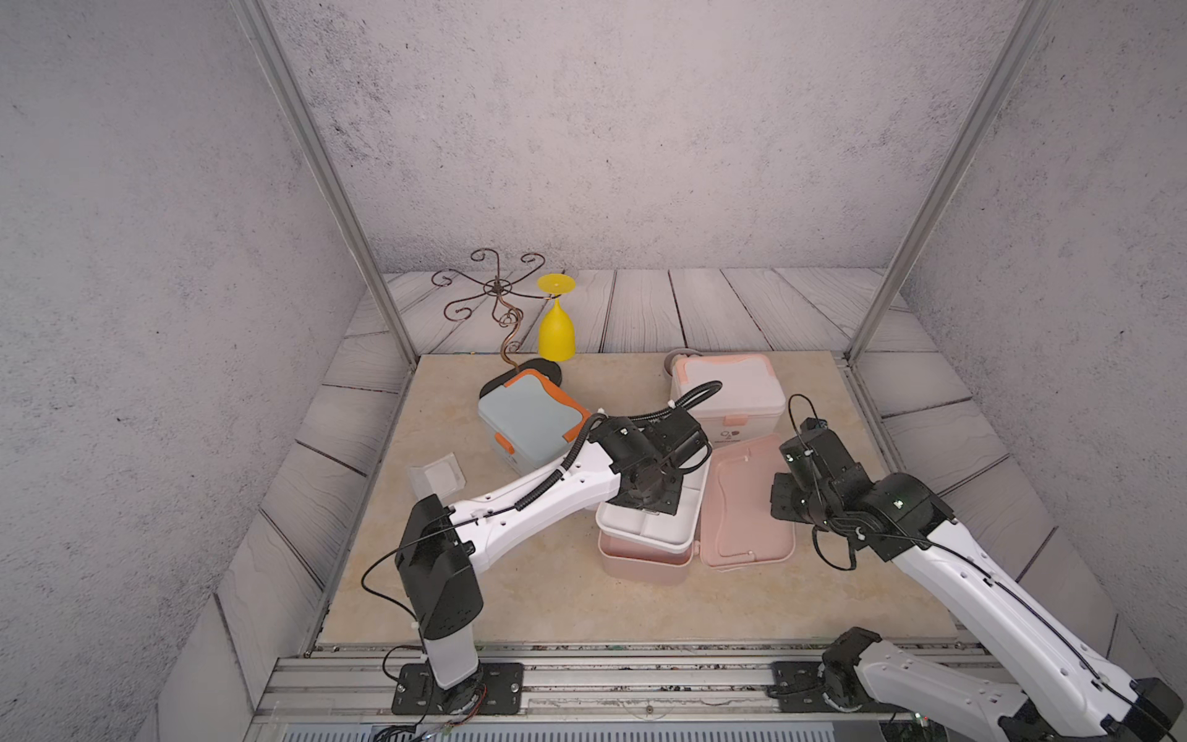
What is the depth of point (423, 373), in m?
1.219
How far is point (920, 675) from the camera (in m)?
0.564
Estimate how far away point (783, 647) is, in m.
0.815
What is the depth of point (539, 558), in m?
0.890
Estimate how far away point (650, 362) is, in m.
1.232
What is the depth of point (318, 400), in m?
0.873
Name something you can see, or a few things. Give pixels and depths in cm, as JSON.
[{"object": "yellow plastic wine glass", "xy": [557, 339], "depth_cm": 98.3}, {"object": "brown wire glass rack", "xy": [499, 288], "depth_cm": 92.4}, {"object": "grey round object behind box", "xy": [669, 355], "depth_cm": 114.6}]
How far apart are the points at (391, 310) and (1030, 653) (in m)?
1.224
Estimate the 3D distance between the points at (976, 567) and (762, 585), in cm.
46.3
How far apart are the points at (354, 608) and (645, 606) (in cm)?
52.1
